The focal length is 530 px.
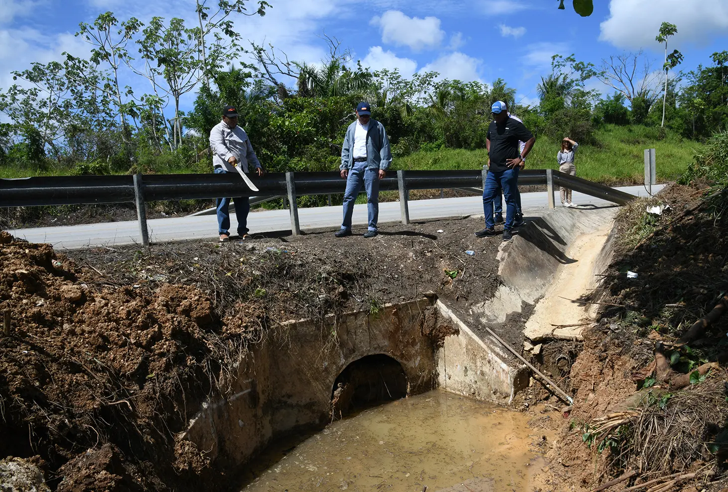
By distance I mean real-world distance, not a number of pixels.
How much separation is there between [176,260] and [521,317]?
173 inches

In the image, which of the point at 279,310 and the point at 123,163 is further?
the point at 123,163

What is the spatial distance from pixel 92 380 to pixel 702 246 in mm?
6517

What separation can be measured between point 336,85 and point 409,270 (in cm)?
1704

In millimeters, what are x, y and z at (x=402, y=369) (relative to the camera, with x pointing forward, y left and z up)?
(6836, -493, -1589)

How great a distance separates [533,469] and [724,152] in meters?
5.58

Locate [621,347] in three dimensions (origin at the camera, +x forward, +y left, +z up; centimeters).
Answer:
(550, -266, -105)

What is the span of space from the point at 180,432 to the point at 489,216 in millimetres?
5369

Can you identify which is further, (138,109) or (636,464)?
(138,109)

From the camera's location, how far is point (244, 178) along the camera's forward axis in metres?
7.18

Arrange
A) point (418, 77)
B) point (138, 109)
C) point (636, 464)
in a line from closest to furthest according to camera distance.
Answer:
point (636, 464)
point (138, 109)
point (418, 77)

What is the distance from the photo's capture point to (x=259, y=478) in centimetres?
501

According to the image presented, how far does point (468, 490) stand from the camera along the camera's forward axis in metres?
4.76

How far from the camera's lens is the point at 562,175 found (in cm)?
1057

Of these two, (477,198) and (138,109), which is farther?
(138,109)

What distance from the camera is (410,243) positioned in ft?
25.0

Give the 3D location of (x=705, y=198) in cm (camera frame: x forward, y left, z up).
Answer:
(697, -448, 63)

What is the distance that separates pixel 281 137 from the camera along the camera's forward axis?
1989 cm

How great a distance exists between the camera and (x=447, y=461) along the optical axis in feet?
17.1

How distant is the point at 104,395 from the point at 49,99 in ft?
84.3

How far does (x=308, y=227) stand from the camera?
29.9 ft

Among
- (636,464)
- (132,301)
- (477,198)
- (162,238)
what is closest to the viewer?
(636,464)

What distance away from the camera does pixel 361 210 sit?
12836 mm
